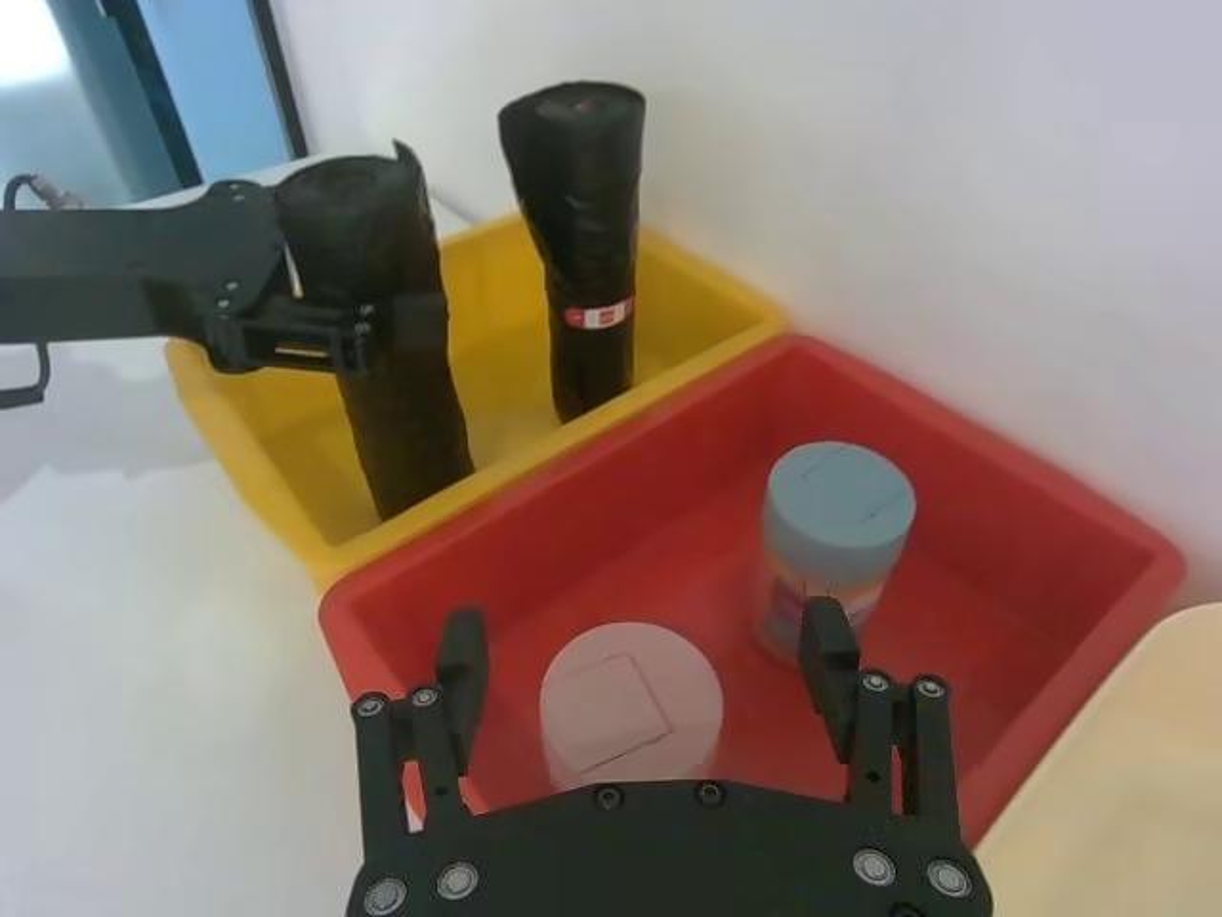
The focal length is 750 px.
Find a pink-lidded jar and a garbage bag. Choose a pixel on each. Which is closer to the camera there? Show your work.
Pink-lidded jar: at (632, 717), depth: about 19.4 cm
Garbage bag: at (390, 363), depth: about 27.0 cm
Comparison: 19.4 < 27.0
Closer: pink-lidded jar
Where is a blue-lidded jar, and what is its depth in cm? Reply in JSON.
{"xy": [835, 526], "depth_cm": 24.0}
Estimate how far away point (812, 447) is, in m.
0.266
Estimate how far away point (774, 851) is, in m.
0.102
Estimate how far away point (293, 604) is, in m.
0.319
